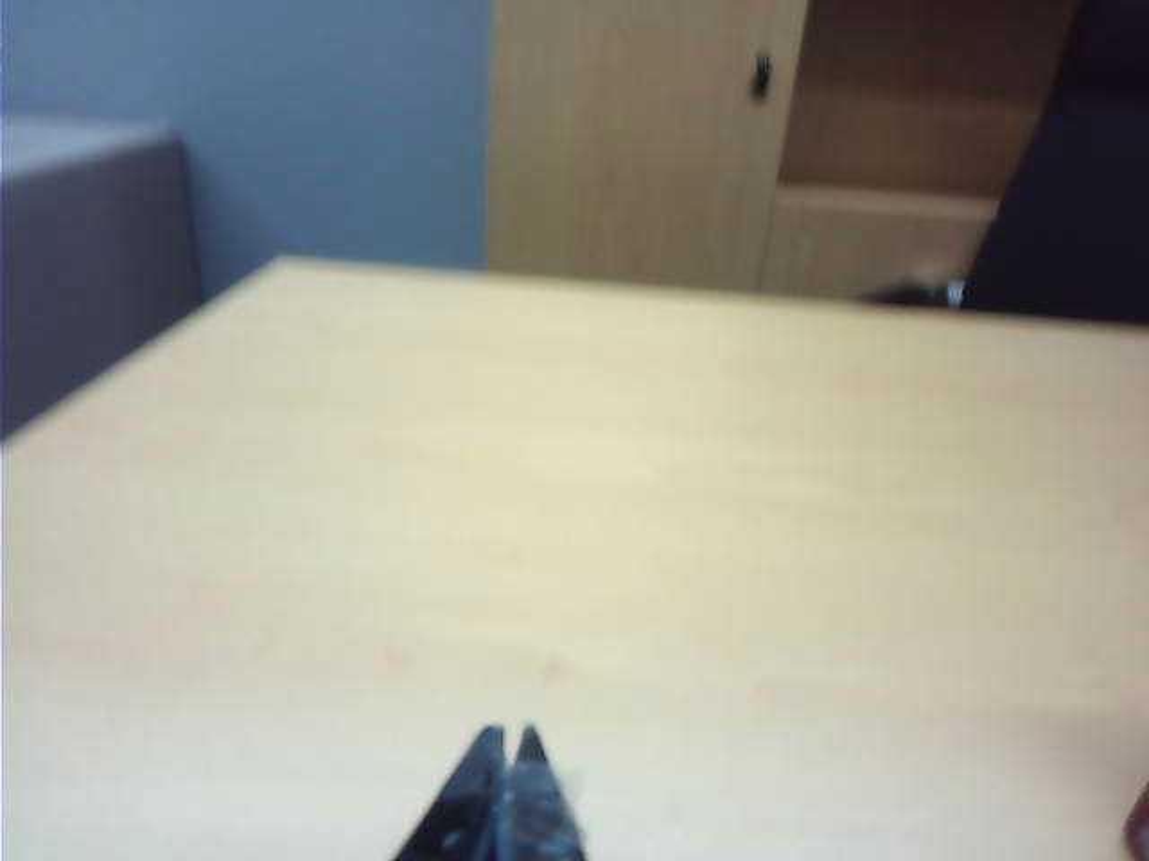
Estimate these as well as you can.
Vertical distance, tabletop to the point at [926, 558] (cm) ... 0.0
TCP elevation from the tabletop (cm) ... 18.2
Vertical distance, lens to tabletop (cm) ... 25.9
